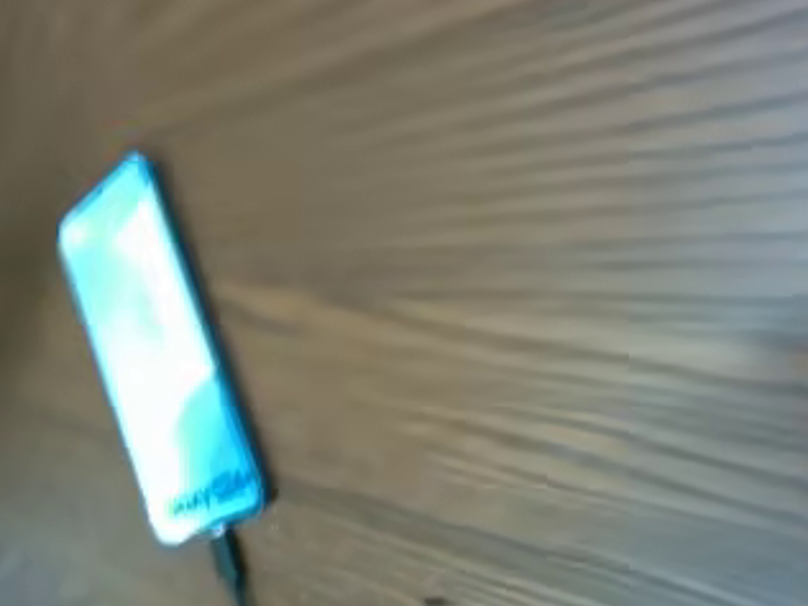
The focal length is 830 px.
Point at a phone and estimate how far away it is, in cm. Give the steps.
Location: (185, 435)
Edge pixels: (100, 184), (216, 528)
Apparent span = √((216 - 100)² + (528 - 184)²) = 363 px
Real span ≈ 15.7 cm
Depth = focal length · real span / apparent span = 830 · 15.7 / 363 = 35.9 cm
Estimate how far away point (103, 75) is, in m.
0.368
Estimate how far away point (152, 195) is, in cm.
34.1
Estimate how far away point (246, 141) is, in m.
0.318
